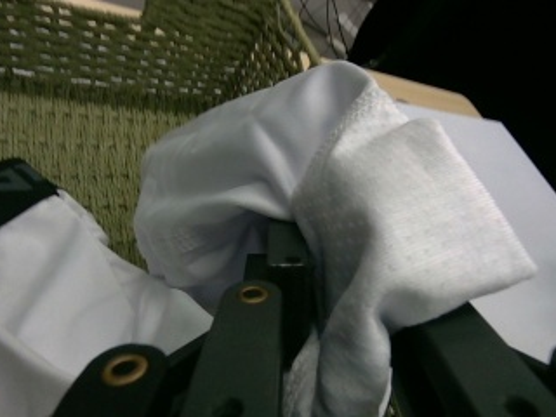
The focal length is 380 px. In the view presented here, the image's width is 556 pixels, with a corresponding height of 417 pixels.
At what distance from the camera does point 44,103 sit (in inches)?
10.51

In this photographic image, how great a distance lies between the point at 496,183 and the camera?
0.573m

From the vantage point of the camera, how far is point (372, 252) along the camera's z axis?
6.9cm

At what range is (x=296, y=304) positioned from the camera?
8.2cm

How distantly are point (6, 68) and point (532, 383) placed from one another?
12.90 inches

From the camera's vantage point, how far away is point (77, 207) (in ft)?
0.766

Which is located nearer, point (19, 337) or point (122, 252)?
point (19, 337)

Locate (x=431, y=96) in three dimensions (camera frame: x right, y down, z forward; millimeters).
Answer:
(288, -210, 696)

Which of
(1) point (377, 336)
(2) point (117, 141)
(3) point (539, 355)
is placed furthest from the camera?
(3) point (539, 355)

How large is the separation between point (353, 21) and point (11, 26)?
2082 mm

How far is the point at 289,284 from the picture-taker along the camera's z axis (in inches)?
3.16

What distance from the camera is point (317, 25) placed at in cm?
219.0

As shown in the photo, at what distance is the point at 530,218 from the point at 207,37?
1.750ft

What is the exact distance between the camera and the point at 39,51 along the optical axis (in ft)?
0.856

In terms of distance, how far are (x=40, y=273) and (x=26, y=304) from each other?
1.7cm

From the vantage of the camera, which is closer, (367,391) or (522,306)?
(367,391)

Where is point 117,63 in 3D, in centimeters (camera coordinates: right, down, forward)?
(-12.2, -11.0, 28.9)

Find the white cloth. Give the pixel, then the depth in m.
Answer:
[372,200], 0.074 m
